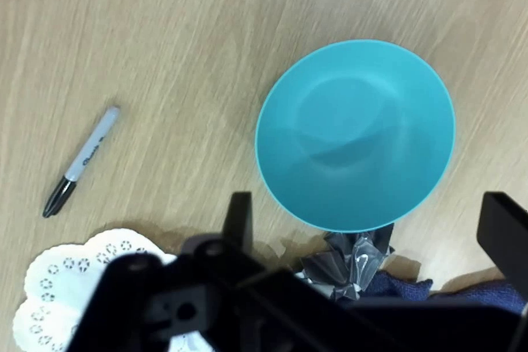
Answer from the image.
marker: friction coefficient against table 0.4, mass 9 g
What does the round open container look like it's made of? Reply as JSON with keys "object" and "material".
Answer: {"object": "bowl", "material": "plastic"}
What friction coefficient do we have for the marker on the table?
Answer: The marker's friction coefficient against the table is given as 0.4.
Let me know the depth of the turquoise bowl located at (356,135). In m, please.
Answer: 0.434
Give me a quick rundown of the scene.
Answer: A turquoise bowl sits on a light wood-grain surface, with a grey and black marker off to its left. Along the bottom there's a white lacy doily, something dark and shiny that looks crumpled, and some dark blue fabric. Black gripper parts block some of the lower and right side of the view.
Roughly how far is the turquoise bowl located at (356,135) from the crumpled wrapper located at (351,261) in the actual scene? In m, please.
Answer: 0.136
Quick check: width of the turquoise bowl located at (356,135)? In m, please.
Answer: 0.178
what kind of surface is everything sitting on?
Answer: The items are on a light surface with a wood grain look.
